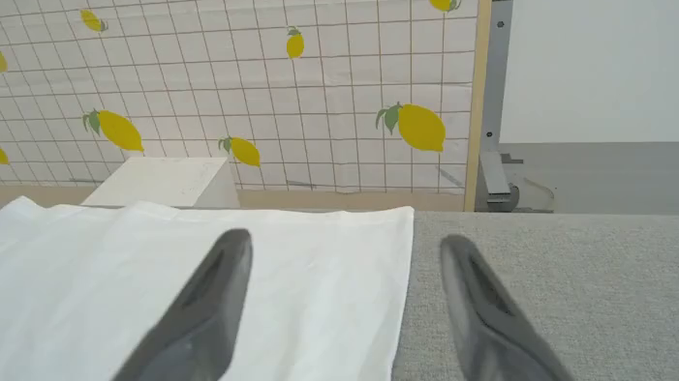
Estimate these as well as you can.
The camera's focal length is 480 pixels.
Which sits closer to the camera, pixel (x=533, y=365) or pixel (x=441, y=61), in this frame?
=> Pixel (x=533, y=365).
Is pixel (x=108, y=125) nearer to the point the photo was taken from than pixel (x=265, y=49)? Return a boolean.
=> False
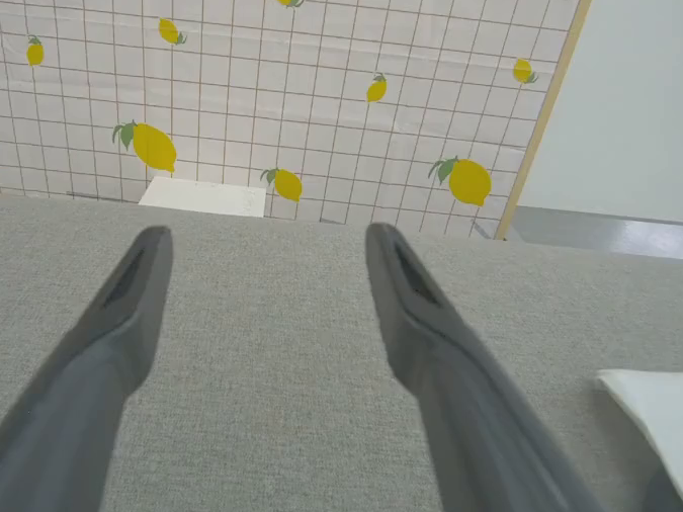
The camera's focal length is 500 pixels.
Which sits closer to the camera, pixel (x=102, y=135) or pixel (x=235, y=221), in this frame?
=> Pixel (x=235, y=221).
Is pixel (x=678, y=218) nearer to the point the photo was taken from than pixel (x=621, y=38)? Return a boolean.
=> False
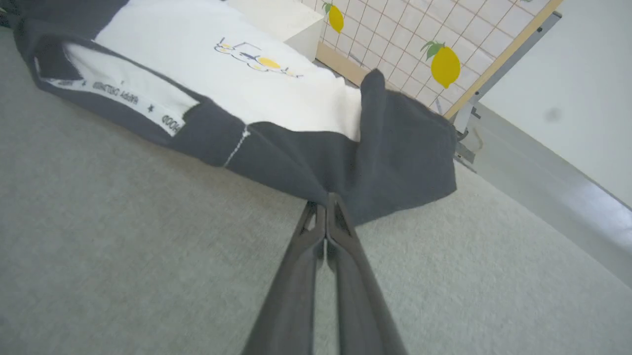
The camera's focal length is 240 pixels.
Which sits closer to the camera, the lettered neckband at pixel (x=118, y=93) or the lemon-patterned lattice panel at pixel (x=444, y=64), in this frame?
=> The lettered neckband.
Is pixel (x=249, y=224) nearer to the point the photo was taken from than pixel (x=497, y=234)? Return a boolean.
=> True
